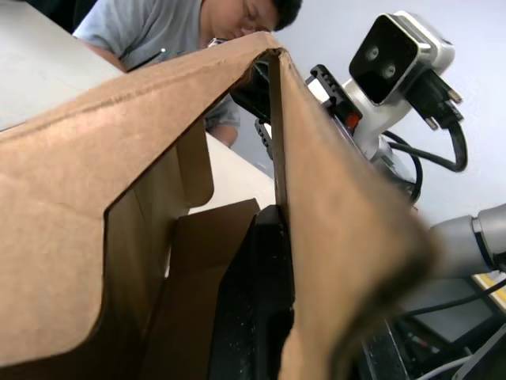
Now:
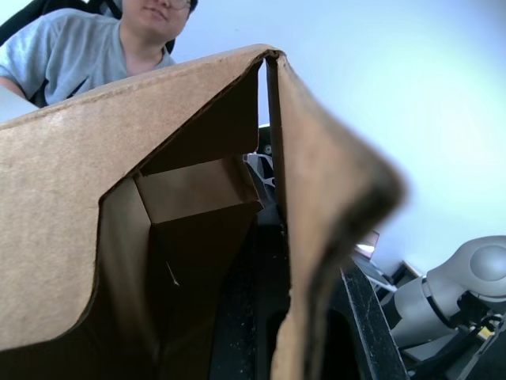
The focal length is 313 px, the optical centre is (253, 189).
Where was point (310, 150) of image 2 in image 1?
moved
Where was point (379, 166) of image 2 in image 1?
on the gripper
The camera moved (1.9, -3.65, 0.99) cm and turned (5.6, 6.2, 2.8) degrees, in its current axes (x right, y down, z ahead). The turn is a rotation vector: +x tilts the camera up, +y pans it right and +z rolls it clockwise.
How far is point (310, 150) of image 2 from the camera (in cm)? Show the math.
Match in image 1: it moved, so can't triangulate
Depth by eye ≈ 7.2 cm
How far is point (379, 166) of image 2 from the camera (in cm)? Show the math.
Match in image 1: it moves with the camera, so can't triangulate
Depth by eye ≈ 5.7 cm
